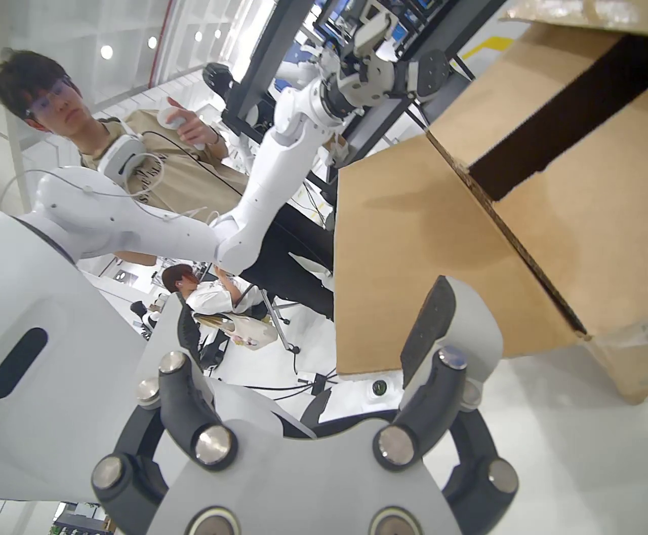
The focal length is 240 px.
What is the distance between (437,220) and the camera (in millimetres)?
197

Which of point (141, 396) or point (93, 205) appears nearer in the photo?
point (141, 396)

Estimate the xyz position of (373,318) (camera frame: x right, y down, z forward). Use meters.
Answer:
(0.039, 0.035, 0.175)

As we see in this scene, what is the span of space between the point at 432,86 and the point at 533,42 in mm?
120

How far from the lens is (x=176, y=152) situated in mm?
738

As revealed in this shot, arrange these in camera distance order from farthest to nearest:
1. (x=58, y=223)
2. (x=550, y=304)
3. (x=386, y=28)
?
(x=58, y=223), (x=386, y=28), (x=550, y=304)

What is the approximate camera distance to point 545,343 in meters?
0.113

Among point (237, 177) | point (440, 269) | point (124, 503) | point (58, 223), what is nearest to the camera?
point (124, 503)

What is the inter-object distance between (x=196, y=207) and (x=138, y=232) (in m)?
0.346

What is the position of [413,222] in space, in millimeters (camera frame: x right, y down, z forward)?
(82, -40, 208)

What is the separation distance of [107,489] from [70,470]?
314 millimetres

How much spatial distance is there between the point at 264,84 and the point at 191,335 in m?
0.791

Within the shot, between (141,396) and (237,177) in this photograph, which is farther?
(237,177)

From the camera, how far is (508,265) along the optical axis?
0.470ft

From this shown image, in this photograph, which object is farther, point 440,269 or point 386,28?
point 386,28

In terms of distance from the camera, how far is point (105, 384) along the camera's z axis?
0.269 meters

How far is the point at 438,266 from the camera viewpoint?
6.69 inches

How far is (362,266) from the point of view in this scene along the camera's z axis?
8.17 inches

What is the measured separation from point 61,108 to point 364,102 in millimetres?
717

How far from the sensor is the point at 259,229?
525mm

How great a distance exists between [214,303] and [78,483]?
3.962ft

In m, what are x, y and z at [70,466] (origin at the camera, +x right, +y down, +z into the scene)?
(-0.257, 0.202, 0.232)

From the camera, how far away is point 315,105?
14.61 inches
